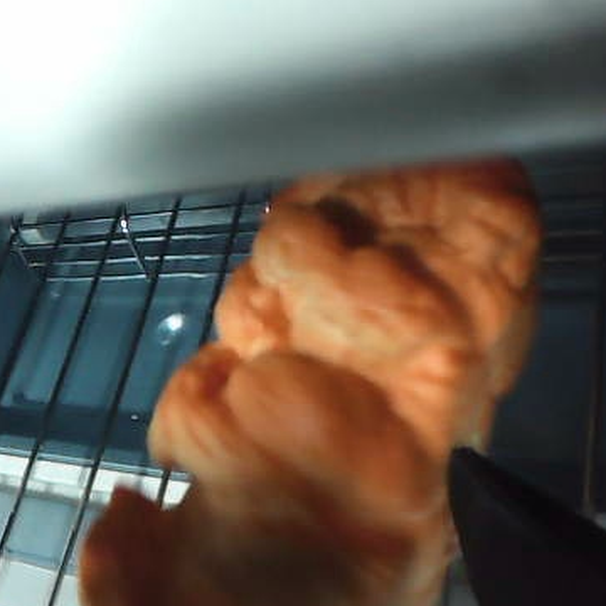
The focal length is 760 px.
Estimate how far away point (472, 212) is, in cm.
12.8
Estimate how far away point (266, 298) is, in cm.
13.1
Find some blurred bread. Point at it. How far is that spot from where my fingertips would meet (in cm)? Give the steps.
Where the fingertips would meet: at (218, 476), depth ≈ 12.3 cm
Blurred bread: at (335, 431), depth ≈ 12.0 cm
Forward = object depth - fingertip depth = 12.0 - 12.3 = -0.3 cm
Right of the fingertips ≈ 1.9 cm
Down from the fingertips ≈ -0.8 cm
Straight-line distance = sqrt(forward^2 + right^2 + down^2) = sqrt((-0.3)^2 + 1.9^2 + (-0.8)^2) = 2.1 cm
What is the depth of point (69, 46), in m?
0.060
